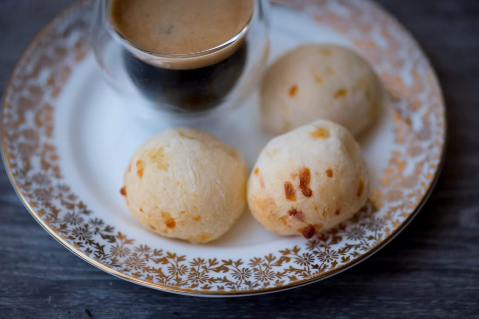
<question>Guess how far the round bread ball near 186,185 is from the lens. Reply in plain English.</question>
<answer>0.283 metres, roughly.</answer>
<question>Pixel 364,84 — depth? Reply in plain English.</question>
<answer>The depth is 0.320 metres.</answer>
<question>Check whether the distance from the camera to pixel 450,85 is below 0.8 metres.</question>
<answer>Yes</answer>
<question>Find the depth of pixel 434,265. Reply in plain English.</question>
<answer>0.304 metres or so.</answer>
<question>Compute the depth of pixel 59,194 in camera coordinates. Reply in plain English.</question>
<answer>0.308 metres from the camera.</answer>
